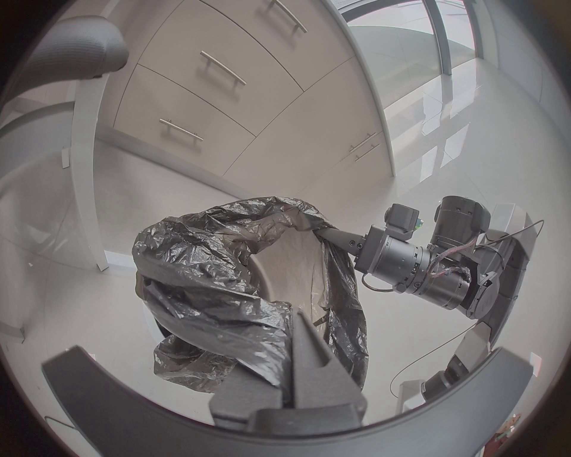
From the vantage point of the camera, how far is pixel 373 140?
60.8cm

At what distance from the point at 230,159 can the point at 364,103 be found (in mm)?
563

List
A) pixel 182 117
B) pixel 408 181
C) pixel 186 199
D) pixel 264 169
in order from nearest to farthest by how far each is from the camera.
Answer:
pixel 182 117 → pixel 186 199 → pixel 264 169 → pixel 408 181

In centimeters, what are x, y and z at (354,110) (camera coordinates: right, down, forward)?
(26.7, -45.7, 46.9)

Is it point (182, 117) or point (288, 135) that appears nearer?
point (182, 117)

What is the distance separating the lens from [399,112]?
877 millimetres

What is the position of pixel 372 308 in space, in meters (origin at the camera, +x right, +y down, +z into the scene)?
(0.509, 0.461, 0.767)

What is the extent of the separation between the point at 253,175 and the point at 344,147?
1.405 ft

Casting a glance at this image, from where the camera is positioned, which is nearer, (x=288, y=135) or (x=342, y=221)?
(x=288, y=135)

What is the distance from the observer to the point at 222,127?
0.428 meters

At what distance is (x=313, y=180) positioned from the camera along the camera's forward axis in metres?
0.762

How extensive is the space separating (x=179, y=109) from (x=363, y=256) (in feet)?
1.924

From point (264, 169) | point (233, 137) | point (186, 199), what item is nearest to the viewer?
point (233, 137)

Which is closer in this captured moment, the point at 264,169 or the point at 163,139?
the point at 163,139

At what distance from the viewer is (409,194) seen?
781 mm

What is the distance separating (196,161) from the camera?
501 mm

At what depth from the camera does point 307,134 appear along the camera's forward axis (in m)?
0.533

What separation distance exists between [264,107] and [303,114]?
138 millimetres

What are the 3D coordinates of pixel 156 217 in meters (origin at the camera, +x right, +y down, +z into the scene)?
(-0.416, -0.040, 0.410)

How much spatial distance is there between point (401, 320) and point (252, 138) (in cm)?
112.8

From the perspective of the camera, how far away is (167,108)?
310 mm

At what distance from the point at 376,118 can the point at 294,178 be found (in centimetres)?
46.4

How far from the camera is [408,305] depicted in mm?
649
